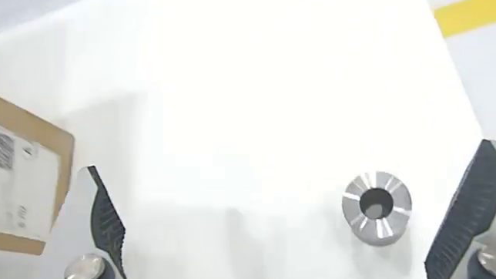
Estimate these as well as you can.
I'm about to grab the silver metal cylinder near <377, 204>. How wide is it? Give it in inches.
around 1.5 in

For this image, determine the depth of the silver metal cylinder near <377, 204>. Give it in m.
around 0.219 m

